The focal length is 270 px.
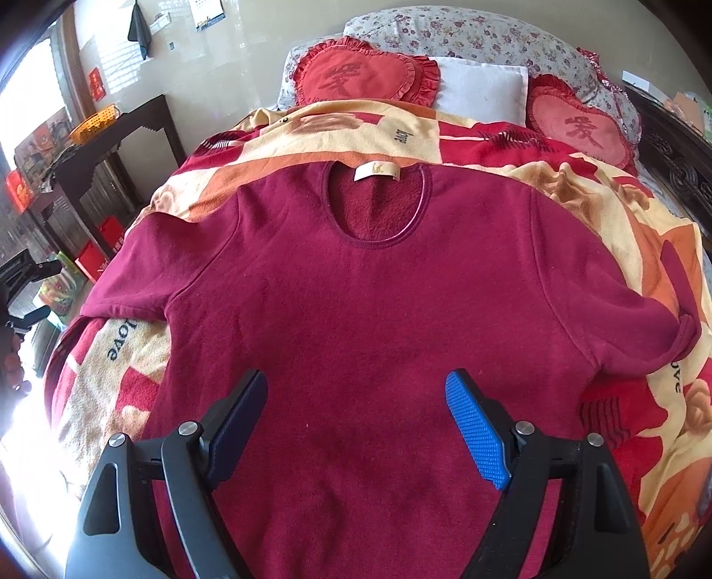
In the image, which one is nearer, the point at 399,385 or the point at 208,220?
the point at 399,385

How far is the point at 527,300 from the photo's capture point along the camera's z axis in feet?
0.603

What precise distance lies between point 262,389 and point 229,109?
159.5cm

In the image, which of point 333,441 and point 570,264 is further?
point 570,264

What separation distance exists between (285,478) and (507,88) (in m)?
0.905

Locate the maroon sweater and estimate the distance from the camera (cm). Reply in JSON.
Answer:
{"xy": [365, 311], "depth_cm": 20.9}

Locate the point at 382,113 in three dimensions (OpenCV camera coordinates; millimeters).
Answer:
(44, -323, 396)

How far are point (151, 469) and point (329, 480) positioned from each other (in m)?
0.121

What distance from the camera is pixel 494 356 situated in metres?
0.172

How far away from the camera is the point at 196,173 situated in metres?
0.364

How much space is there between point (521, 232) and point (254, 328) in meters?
0.239

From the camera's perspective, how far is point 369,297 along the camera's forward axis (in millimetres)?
213

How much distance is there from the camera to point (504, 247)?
20.9cm

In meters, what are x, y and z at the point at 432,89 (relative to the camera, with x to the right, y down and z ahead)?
(0.192, -0.533, 0.528)

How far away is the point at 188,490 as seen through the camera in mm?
44

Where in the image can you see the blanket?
[623, 209]

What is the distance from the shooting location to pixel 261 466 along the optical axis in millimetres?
155

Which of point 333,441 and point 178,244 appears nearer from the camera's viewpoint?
point 333,441

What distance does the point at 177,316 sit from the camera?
8.33 inches
